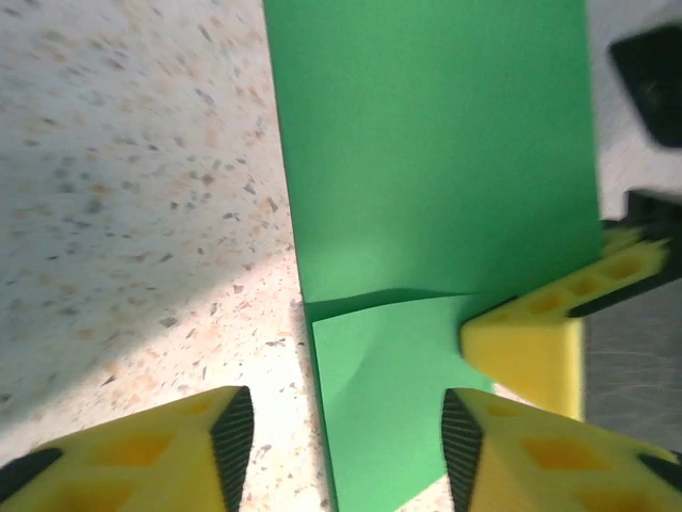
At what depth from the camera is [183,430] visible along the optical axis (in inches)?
2.69

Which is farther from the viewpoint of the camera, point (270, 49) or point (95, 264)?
point (270, 49)

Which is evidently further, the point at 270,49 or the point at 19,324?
the point at 270,49

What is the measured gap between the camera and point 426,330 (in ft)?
0.486

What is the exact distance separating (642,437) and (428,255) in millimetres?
80

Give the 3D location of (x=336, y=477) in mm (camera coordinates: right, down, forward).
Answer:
(-2, 81, 150)

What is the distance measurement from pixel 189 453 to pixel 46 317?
6.1 centimetres

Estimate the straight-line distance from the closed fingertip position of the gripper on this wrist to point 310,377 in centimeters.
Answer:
5.1

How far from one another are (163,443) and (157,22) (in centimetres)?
9.9

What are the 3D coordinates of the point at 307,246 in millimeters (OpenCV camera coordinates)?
(-11, -3, 135)

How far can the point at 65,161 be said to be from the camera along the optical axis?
0.096 m

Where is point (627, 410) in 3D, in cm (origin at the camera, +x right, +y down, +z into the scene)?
(8.0, 4.3, 11.5)

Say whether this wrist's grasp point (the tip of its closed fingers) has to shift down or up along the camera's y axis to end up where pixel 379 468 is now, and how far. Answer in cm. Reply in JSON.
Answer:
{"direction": "down", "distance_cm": 4.8}

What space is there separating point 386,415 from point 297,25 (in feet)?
0.445

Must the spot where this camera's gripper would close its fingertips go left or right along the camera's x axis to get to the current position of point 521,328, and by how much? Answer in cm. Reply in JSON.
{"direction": "right", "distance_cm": 5.2}

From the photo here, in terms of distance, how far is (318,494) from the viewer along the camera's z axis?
0.487ft

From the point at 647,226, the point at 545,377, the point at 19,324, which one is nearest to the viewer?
the point at 19,324

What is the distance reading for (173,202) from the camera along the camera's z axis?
11.1 centimetres

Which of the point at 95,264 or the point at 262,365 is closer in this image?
the point at 95,264

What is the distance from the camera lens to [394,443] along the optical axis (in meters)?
0.159

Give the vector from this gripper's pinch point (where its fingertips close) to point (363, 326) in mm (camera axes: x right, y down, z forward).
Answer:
(7, -10, 51)

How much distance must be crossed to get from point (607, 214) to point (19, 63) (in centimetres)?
29.3

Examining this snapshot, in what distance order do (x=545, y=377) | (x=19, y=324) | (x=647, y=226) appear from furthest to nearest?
(x=647, y=226), (x=545, y=377), (x=19, y=324)

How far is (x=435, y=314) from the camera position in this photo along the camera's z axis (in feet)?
0.482

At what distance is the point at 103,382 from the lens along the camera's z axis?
0.346 feet

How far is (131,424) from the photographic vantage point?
0.070 m

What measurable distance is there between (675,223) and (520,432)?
116 mm
